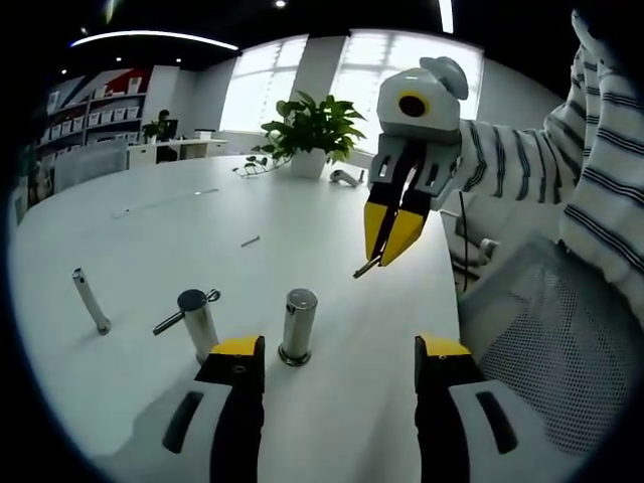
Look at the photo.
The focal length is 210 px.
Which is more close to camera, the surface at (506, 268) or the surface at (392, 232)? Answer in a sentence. Checking the surface at (506, 268) against the surface at (392, 232), the one with less depth is the surface at (392, 232).
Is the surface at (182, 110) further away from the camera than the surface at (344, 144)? Yep
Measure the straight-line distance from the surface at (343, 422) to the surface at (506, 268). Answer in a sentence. Measured in 3D, the distance from the surface at (343, 422) to the surface at (506, 268) is 27.4cm.
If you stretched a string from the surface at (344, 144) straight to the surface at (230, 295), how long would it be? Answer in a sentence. The surface at (344, 144) and the surface at (230, 295) sit about 75.5cm from each other.
